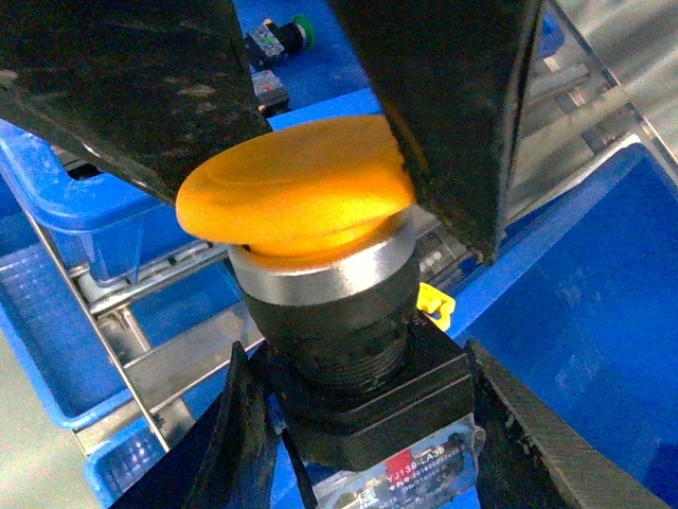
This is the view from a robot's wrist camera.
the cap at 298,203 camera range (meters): 0.06
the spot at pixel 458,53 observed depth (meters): 0.04
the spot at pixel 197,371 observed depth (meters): 0.31
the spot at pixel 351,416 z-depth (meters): 0.07
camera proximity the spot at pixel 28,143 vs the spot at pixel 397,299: spot at pixel 397,299
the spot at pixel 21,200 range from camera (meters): 0.17
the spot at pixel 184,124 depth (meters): 0.08
